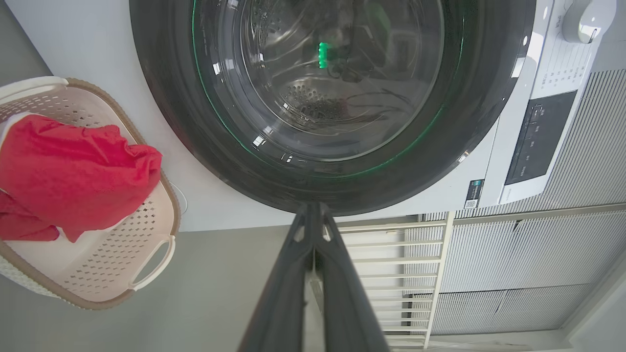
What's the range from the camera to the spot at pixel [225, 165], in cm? 41.4 cm
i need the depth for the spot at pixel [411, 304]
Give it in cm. 203.9 cm
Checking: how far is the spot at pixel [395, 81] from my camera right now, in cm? 37.0 cm
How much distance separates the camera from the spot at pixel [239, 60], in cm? 38.1 cm
